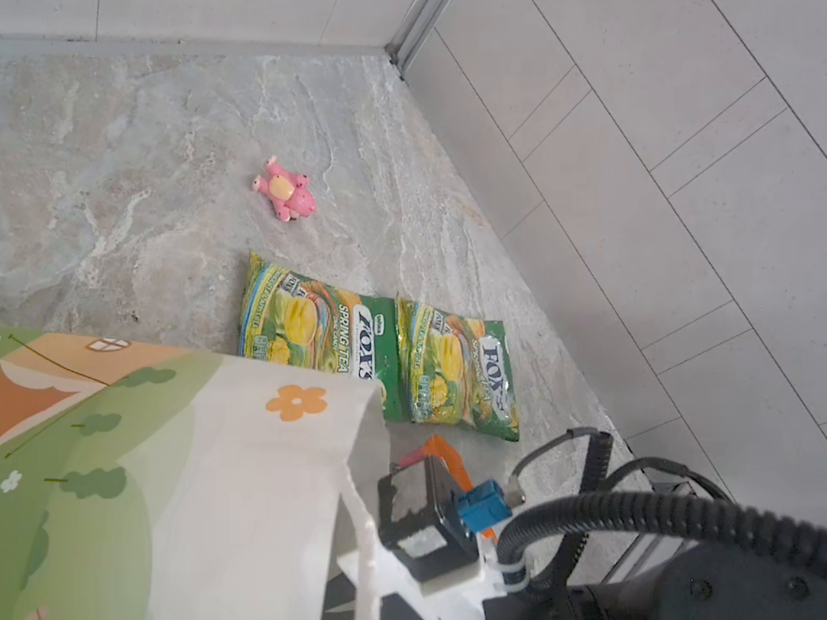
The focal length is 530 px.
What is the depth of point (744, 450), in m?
0.662
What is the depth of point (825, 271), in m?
0.556
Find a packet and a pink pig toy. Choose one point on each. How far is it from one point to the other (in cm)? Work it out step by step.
Packet: at (323, 327), depth ≈ 50.4 cm
Pink pig toy: at (286, 188), depth ≈ 54.4 cm
Offset across the image ≈ 14.2 cm
Depth offset = 54.4 − 50.4 = 4.0 cm
Straight-line distance = √(offset across the image² + depth offset²) = √(14.2² + 4.0²) = 14.8 cm
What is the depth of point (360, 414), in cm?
18.8
